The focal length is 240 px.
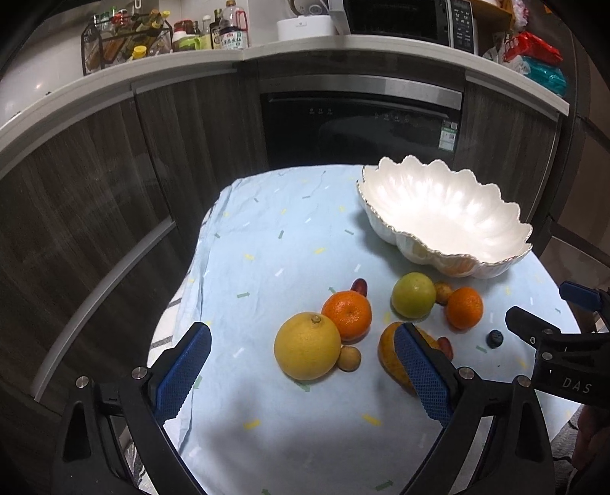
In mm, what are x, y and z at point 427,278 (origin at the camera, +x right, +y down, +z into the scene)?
(126, 19, 210)

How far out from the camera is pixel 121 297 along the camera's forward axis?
15.89 inches

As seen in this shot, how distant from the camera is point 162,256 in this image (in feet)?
1.660

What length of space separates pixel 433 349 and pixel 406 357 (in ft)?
0.054

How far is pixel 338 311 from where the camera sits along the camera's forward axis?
0.198 m

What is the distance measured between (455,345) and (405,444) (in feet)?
0.373

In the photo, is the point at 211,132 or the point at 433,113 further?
the point at 211,132

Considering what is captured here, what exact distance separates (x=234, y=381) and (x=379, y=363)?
0.436 feet

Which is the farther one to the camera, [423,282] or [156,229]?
[156,229]

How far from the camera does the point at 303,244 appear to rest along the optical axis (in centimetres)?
31.3

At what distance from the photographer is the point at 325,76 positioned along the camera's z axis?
1.589ft

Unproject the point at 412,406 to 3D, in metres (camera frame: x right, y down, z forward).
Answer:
(0.096, 0.127, 0.155)

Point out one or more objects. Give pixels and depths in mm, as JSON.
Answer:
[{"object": "cloth-covered table", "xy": [266, 236], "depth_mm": 326}, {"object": "yellow citrus", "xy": [307, 347], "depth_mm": 156}, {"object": "built-in oven", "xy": [358, 126], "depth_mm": 558}, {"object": "white scalloped bowl", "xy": [446, 213], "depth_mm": 347}]

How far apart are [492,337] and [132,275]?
2.101 feet

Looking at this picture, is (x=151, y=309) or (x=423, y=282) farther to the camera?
(x=151, y=309)

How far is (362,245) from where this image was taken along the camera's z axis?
30.8 centimetres

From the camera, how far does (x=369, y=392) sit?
0.171 meters

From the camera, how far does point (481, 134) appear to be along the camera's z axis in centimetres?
40.7
